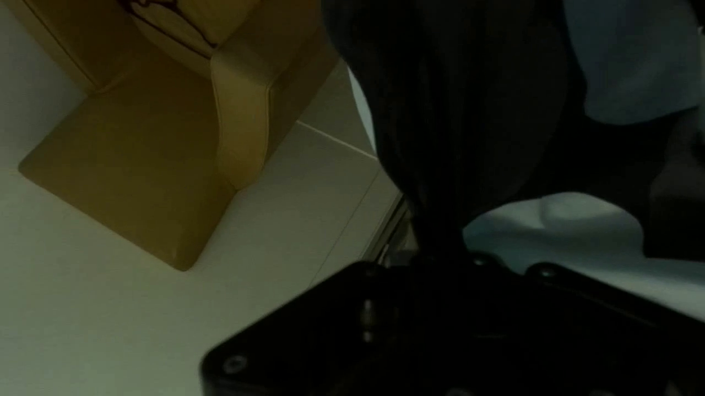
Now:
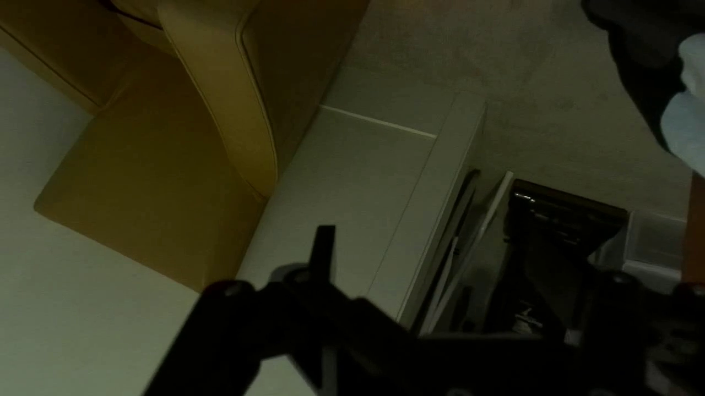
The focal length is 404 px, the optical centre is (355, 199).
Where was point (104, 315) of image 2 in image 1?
[74, 274]
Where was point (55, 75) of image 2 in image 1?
[68, 59]
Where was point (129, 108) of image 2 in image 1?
[126, 95]
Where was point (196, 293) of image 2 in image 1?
[164, 263]
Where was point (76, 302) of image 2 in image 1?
[47, 259]
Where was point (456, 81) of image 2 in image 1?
hidden
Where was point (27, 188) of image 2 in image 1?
[14, 150]
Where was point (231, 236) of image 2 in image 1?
[202, 219]
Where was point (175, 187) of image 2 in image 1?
[160, 171]
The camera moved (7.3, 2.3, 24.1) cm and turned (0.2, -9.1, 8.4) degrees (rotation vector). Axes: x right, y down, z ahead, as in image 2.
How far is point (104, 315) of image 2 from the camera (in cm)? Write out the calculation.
Same point in image 1: (74, 274)
Lens distortion: small
Without the rotation = (74, 274) rotated by (-0.2, 9.1, -8.4) degrees = (172, 301)
Shift in x = 172 − 104 = 68 px
Pixels from centre = 172 − 355 = -183 px
Depth = (focal length × move right − pixels from centre × move ahead) ÷ shift = (404 × 7.3 − (-183) × 24.1) ÷ 68 = (2949.2 − (-4410.3)) ÷ 68 = 7359.5 ÷ 68 = 108.2 cm
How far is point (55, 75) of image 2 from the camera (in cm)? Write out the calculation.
Same point in image 1: (68, 59)
Lens distortion: small
Without the rotation = (68, 59) rotated by (-0.2, 9.1, -8.4) degrees = (141, 108)
Shift in x = 141 − 55 = 86 px
Pixels from centre = 141 − 355 = -214 px
Depth = (focal length × move right − pixels from centre × move ahead) ÷ shift = (404 × 7.3 − (-214) × 24.1) ÷ 86 = (2949.2 − (-5157.4)) ÷ 86 = 8106.6 ÷ 86 = 94.3 cm
